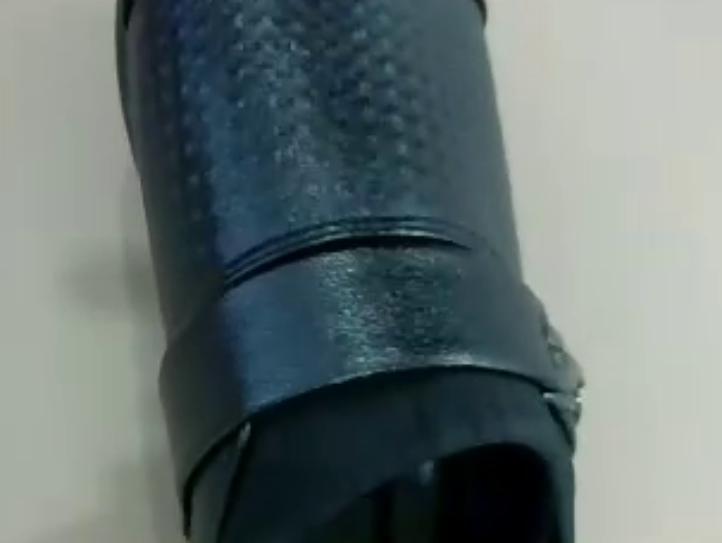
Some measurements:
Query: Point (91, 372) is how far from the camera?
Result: 8.6in.
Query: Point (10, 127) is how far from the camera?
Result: 8.5in.
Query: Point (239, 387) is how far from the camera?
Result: 4.7in.
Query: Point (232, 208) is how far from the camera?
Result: 5.0in.
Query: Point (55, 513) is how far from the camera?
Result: 8.4in.
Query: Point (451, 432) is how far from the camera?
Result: 4.6in.
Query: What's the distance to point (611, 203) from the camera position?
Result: 10.3in.
